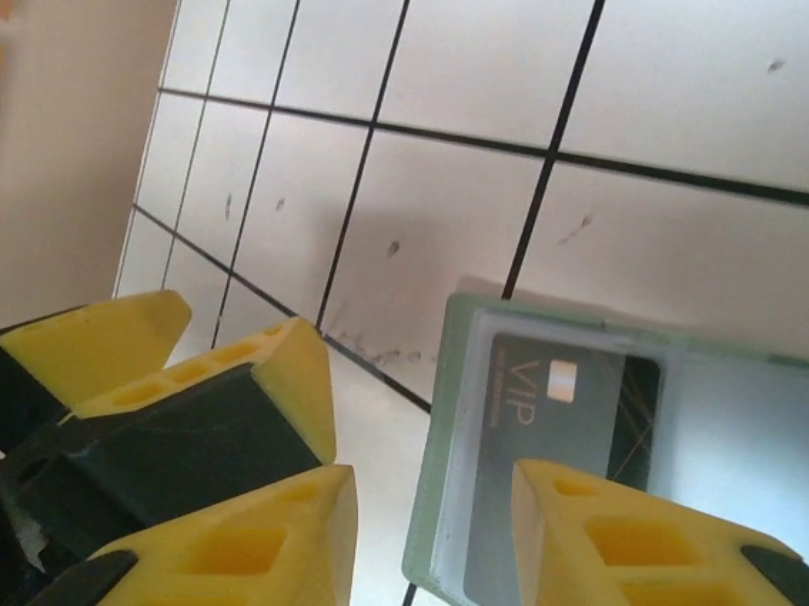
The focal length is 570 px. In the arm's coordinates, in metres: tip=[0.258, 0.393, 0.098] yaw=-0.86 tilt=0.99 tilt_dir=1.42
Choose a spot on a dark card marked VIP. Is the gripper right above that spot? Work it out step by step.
Dark card marked VIP: pixel (565, 421)
Where the gripper would land: (656, 457)
Error right in the image ~ -0.027 m
Error up in the image ~ 0.010 m
Image right, in the arm's axes = (cos(yaw), sin(yaw)) = (cos(-0.86), sin(-0.86)) = (0.652, -0.758)
Image up, in the arm's axes = (-sin(yaw), cos(yaw)) = (0.758, 0.652)
Move = error right * image right + error up * image up = -0.027 * (0.652, -0.758) + 0.010 * (0.758, 0.652) = (-0.010, 0.027) m
Goal = tip + move = (0.258, 0.393) + (-0.010, 0.027) = (0.248, 0.420) m
Distance to move = sqrt((-0.010)**2 + 0.027**2) = 0.029 m
Lined up (within 0.02 m)? 0.029 >= 0.02, so no
